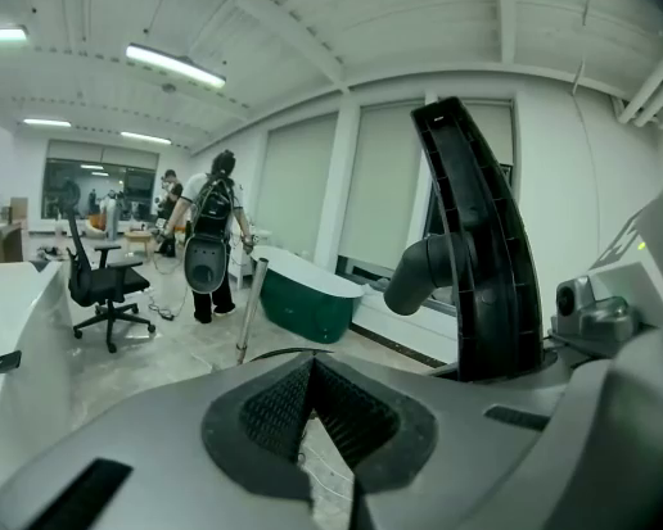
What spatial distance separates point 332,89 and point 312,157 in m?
0.905

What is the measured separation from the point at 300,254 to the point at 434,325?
176.9 centimetres

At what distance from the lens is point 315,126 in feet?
7.652

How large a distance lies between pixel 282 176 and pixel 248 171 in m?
0.754

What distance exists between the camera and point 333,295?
156.1 centimetres

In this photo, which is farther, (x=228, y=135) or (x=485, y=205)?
(x=228, y=135)

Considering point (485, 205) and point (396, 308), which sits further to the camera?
point (396, 308)

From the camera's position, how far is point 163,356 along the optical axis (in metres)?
0.996

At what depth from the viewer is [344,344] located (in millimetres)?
1780

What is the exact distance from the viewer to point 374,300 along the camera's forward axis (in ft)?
6.341

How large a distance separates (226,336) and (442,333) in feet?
6.160

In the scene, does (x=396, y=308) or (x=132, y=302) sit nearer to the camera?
(x=396, y=308)

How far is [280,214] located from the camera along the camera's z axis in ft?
8.961

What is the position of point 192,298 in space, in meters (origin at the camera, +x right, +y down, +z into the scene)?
(-1.564, 0.396, 1.864)

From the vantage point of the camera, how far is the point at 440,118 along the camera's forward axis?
134 millimetres

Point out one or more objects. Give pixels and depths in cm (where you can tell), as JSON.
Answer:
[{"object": "nozzle", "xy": [482, 241], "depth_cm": 11.1}, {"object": "person", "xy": [215, 198]}, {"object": "green tub", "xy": [309, 299], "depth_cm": 159.5}]

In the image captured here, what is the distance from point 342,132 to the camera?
1970 mm

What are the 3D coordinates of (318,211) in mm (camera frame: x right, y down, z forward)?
(-164, -680, 2381)
